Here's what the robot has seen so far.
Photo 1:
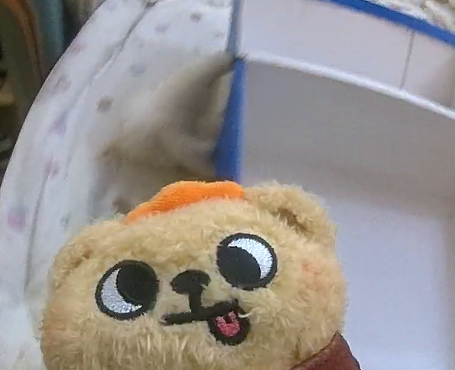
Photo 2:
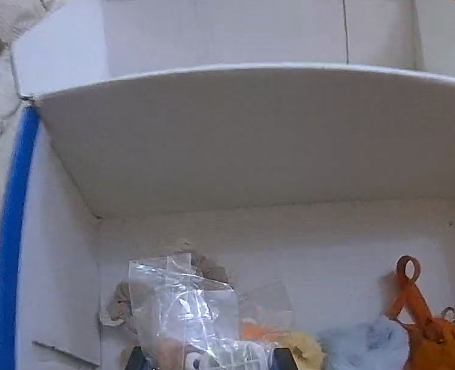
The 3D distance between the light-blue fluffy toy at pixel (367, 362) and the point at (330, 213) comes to 12 cm.
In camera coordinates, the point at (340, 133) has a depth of 21 cm.
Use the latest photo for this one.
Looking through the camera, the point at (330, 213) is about 27 cm away.
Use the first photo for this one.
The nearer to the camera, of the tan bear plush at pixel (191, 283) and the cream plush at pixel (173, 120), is the tan bear plush.
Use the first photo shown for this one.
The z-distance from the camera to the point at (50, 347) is 7 cm.
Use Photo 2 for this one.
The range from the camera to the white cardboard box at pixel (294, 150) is 22 cm.
